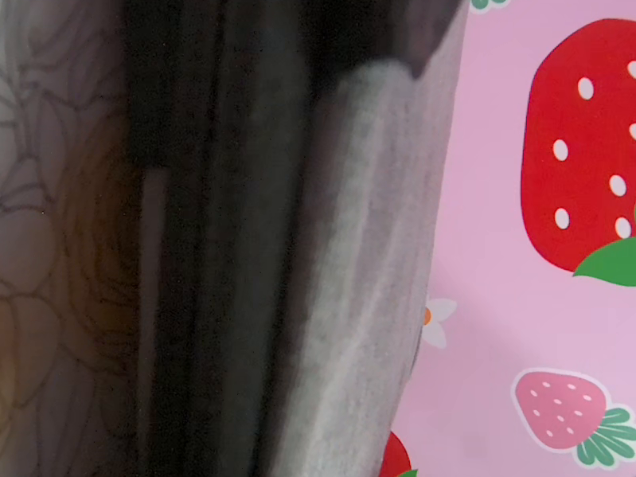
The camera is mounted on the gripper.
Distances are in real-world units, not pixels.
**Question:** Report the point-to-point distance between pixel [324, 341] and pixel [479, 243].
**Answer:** About 43.9 cm

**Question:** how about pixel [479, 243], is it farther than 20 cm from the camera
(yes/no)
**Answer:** Yes

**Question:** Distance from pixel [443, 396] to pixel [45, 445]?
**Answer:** About 49.0 cm

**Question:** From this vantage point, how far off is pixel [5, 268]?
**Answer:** About 5.7 cm

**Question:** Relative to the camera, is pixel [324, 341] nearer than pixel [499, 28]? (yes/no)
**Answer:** Yes

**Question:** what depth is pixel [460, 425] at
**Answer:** About 51.9 cm

